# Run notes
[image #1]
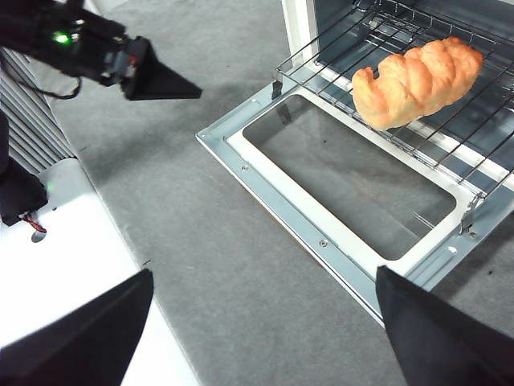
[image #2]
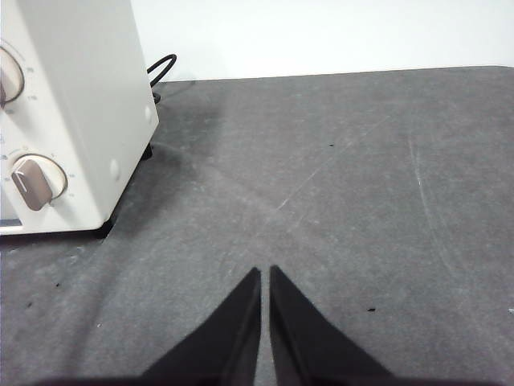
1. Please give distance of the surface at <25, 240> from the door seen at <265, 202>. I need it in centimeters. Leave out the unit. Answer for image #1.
30.3
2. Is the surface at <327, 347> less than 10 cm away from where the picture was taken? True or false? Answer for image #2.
True.
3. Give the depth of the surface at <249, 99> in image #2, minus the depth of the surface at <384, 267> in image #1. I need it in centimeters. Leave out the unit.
46.6
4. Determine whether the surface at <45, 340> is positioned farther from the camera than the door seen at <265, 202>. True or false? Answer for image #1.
False.
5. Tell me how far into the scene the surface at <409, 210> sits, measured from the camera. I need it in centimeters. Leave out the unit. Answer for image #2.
32.7
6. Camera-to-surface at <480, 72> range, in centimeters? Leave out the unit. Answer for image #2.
63.3
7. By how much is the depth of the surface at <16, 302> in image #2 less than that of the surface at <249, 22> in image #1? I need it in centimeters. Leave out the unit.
34.3
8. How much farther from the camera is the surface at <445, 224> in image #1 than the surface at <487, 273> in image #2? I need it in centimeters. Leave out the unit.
7.9
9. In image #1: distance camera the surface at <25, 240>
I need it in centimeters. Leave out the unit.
44.3
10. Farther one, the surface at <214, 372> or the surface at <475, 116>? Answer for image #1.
surface at <475, 116>
